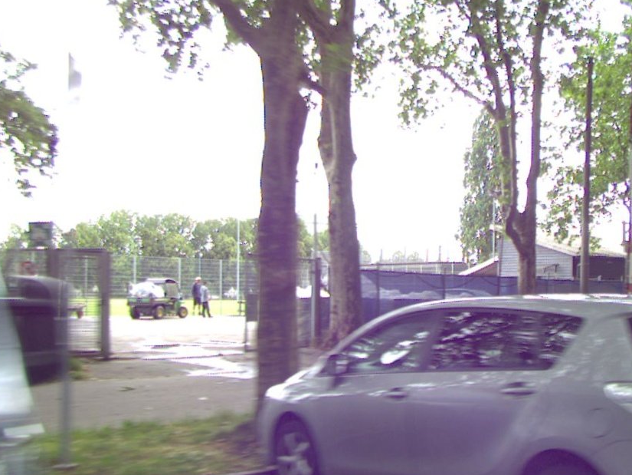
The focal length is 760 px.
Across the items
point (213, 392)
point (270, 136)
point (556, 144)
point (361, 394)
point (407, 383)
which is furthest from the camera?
point (556, 144)

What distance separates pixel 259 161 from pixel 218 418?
2.99 m

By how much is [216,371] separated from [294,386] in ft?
24.9

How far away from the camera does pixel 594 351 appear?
13.6 ft

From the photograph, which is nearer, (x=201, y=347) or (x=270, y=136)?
(x=270, y=136)

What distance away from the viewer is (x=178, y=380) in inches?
497

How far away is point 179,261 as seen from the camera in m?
40.2

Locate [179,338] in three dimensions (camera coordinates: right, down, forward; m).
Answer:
(-3.98, 2.84, 22.33)

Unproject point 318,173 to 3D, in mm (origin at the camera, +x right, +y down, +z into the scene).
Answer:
(80, -1523, 19313)

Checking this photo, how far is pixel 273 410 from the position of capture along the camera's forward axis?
21.8ft

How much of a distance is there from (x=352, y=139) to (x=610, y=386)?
1437 centimetres

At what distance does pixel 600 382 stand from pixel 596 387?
0.14 ft

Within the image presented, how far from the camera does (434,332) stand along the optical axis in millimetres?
5246

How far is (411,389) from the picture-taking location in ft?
17.3

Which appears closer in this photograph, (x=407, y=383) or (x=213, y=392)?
(x=407, y=383)

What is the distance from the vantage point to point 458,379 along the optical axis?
16.1ft

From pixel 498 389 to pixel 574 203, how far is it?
2758 centimetres

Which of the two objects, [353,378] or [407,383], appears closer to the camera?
[407,383]

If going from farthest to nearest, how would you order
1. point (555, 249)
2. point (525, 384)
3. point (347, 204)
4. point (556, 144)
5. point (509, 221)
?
point (555, 249) → point (556, 144) → point (509, 221) → point (347, 204) → point (525, 384)

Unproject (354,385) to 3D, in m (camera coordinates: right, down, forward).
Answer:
(0.30, 1.10, 5.80)

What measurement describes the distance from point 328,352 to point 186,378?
7.61m

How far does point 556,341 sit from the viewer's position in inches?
182

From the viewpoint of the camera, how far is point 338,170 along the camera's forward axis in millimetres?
17981
